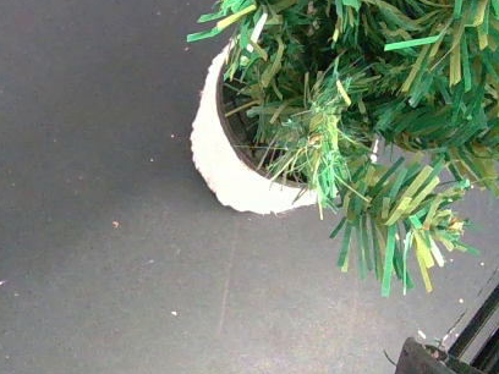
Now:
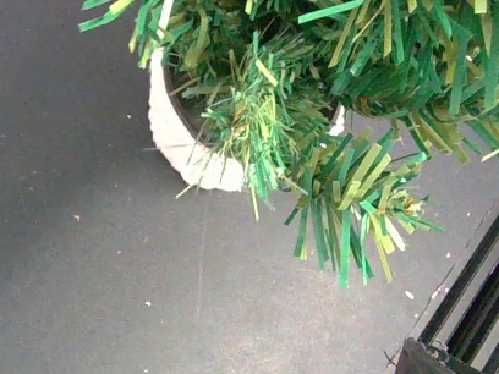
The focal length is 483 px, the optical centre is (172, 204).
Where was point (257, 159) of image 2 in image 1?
[326, 167]
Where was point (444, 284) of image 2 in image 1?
[455, 328]
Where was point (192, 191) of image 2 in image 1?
[225, 211]
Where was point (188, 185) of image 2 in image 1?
[222, 205]
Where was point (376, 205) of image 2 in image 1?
[422, 221]
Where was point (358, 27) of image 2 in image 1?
[432, 60]
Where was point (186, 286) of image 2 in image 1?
[211, 301]
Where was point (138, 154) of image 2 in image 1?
[177, 172]
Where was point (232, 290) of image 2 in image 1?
[255, 310]
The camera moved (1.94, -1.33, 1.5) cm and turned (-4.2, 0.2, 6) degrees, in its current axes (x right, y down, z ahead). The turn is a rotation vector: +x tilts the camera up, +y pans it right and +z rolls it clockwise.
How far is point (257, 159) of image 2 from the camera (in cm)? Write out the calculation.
Match in image 1: (326, 167)
Lens distortion: small
With the camera's turn undone = (326, 167) rotated by (4.2, -0.2, -6) degrees = (319, 115)
Shift in x = 319 - 257 = 62 px
Pixels from centre = 319 - 172 = 147 px
Depth = (focal length * move right - pixels from centre * move ahead) / shift = (483 * 1.94 - 147 * 1.5) / 62 = (937.02 - 220.5) / 62 = 716.52 / 62 = 11.6 cm
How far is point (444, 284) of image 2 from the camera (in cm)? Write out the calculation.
Match in image 1: (455, 328)
Lens distortion: small
With the camera's turn undone = (455, 328) rotated by (4.2, -0.2, -6) degrees = (458, 261)
Shift in y = 261 - 284 = -23 px
Pixels from centre = 261 - 204 = 57 px
Depth = (focal length * move down - pixels from centre * move ahead) / shift = (483 * (-1.33) - 57 * 1.5) / (-23) = (-642.39 - 85.5) / (-23) = -727.89 / (-23) = 31.6 cm
